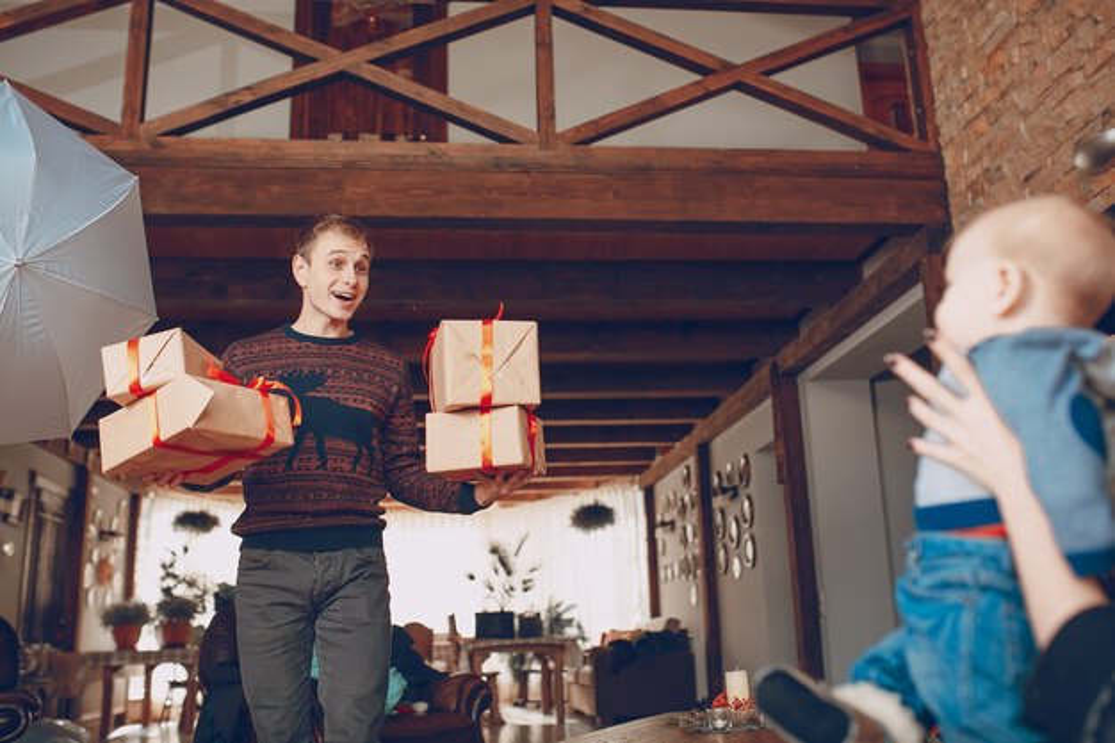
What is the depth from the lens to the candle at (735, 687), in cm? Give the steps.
Opposite edges: (737, 669), (737, 703)
Physical span across the view ~ 10.4 cm
Apparent span = 703 - 669 = 34 px
Focal length ~ 1040 px
Distance = focal length * physical span / apparent span = 1040 * 10.4 / 34 = 318.1 cm
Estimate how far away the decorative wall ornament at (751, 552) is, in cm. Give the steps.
Opposite edges: (751, 532), (751, 568)
Physical span across the view ~ 26.6 cm
Apparent span = 568 - 532 = 36 px
Distance = focal length * physical span / apparent span = 1040 * 26.6 / 36 = 768.4 cm
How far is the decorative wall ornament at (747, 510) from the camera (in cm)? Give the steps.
Opposite edges: (747, 493), (747, 527)
Physical span across the view ~ 25.3 cm
Apparent span = 527 - 493 = 34 px
Distance = focal length * physical span / apparent span = 1040 * 25.3 / 34 = 773.9 cm
